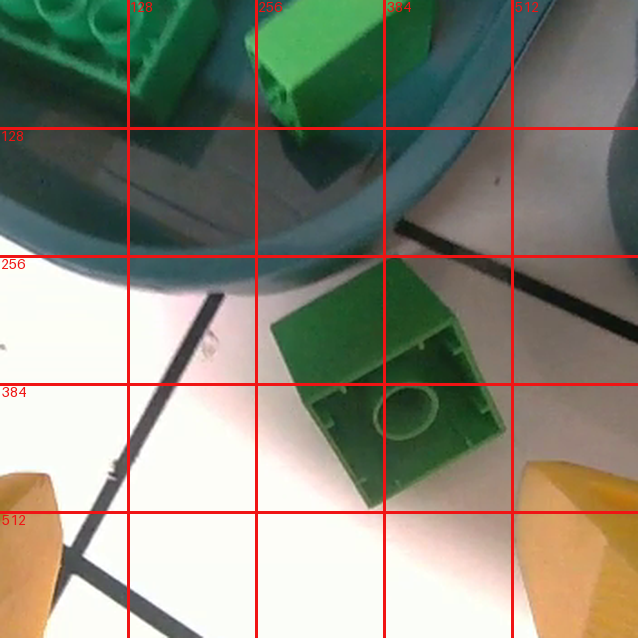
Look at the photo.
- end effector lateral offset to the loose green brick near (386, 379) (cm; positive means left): -2
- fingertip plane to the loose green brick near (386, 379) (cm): 4
